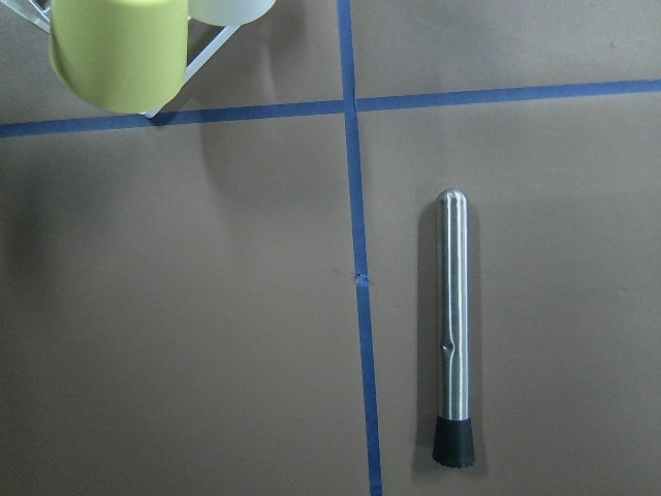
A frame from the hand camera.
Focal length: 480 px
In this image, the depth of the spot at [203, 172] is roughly 37.0 centimeters.
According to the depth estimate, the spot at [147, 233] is 37.2 centimeters from the camera.
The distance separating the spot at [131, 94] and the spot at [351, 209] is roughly 17.4 centimeters.
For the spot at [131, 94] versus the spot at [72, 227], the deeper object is the spot at [72, 227].
